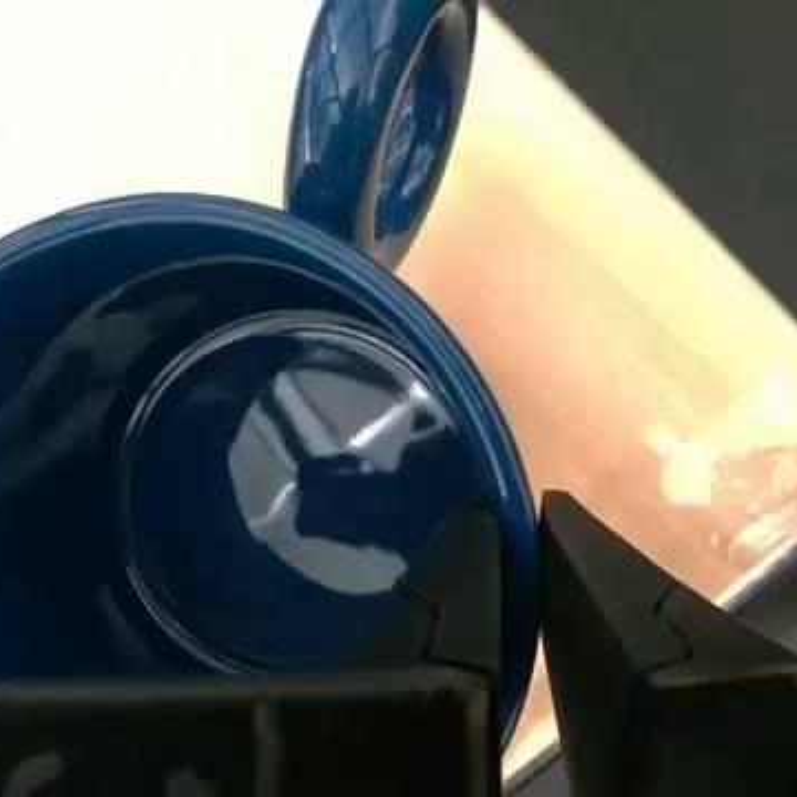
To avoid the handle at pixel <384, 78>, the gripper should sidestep right.
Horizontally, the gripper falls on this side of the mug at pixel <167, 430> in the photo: right
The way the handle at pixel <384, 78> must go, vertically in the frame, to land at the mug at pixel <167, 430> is down.
